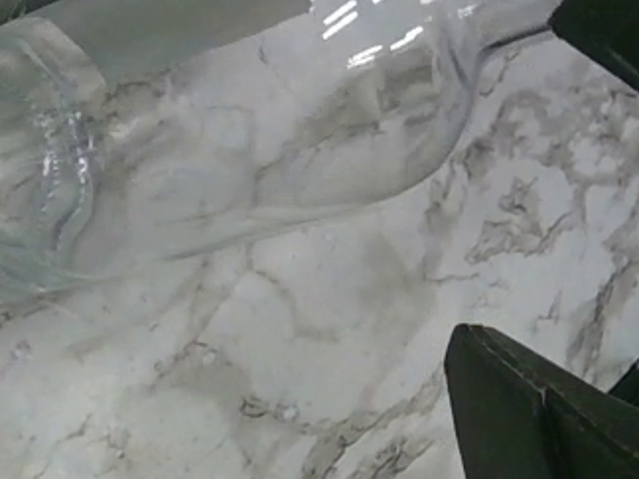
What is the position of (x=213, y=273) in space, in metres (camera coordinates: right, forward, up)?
(-0.044, 0.348, -0.014)

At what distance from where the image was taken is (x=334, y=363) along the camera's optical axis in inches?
14.95

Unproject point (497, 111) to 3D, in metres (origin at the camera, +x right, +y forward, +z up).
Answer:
(0.095, 0.472, 0.069)

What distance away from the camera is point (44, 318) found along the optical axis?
301 millimetres

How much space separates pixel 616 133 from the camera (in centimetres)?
53.7

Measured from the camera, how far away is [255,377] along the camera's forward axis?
0.353 metres

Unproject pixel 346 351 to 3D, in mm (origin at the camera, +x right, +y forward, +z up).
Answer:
(11, 384, -50)

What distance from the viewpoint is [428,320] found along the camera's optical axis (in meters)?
0.419

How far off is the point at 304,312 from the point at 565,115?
0.225 m

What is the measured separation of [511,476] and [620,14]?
4.46 inches

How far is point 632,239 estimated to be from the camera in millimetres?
531

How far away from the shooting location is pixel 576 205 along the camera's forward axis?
19.76 inches

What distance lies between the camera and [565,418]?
0.104 meters

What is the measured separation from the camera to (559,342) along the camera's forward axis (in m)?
0.475
